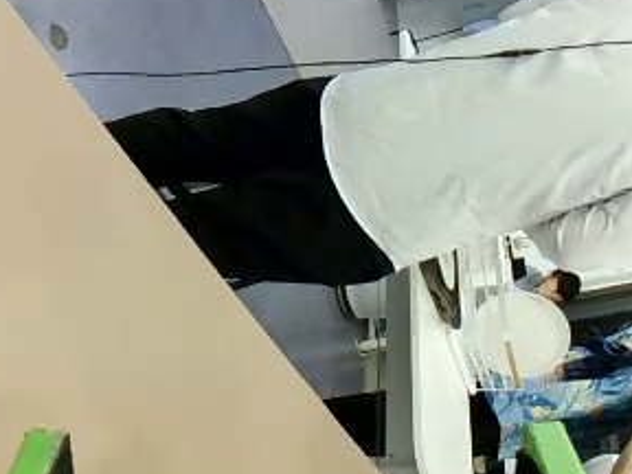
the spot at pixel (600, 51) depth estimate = 3.7 ft
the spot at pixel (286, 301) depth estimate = 9.7 ft
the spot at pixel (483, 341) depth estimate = 6.3 ft
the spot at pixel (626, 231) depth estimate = 3.9 ft
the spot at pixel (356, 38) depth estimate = 16.8 ft
